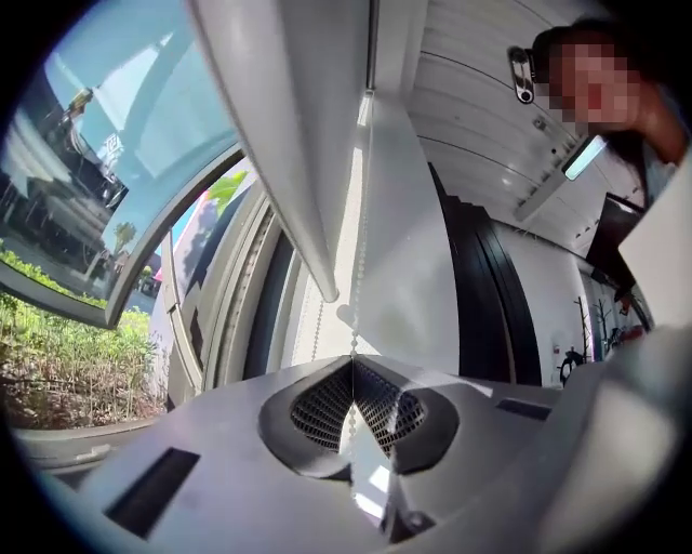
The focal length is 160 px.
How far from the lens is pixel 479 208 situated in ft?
1.82

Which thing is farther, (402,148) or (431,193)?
(402,148)

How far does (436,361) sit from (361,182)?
0.36 meters

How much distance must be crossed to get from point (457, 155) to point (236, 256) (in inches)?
81.19

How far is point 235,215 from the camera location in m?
0.27

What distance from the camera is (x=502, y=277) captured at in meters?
0.43

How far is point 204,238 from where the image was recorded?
32.5cm

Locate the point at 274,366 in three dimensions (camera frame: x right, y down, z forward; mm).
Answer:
(-94, 113, 178)

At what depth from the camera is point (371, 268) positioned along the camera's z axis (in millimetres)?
247

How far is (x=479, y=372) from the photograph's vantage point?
0.32m

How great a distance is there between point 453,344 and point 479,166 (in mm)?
2090

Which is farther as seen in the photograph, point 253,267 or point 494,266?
point 494,266

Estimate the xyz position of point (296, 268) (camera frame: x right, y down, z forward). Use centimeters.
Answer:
(-7.8, -1.0, 23.3)

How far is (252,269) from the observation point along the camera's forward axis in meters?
0.17

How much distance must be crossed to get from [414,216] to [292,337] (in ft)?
0.96

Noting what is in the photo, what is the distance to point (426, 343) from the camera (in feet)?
0.67

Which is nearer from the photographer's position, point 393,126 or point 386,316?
point 386,316
